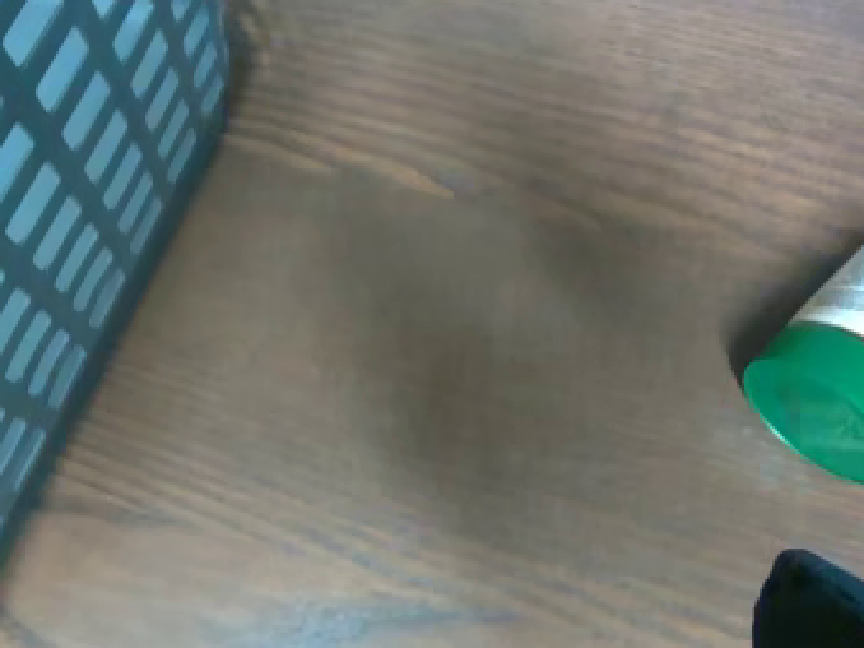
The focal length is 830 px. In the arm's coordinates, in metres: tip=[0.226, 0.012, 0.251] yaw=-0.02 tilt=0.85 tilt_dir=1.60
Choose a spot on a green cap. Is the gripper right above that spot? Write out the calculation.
Green cap: pixel (829, 389)
Spot straight below the gripper: (392, 629)
Error right in the image ≈ 0.161 m
Error up in the image ≈ 0.081 m
Image right, in the arm's axes = (cos(yaw), sin(yaw)) = (cos(-0.02), sin(-0.02)) = (1.000, -0.020)
Image up, in the arm's axes = (-sin(yaw), cos(yaw)) = (0.020, 1.000)
Move = error right · image right + error up · image up = 0.161 · (1.000, -0.020) + 0.081 · (0.020, 1.000) = (0.163, 0.078) m
Goal = tip + move = (0.226, 0.012) + (0.163, 0.078) = (0.389, 0.090) m
Distance to move = √(0.163² + 0.078²) = 0.181 m
Lined up (within 0.02 m)? 0.181 ≥ 0.02, so no
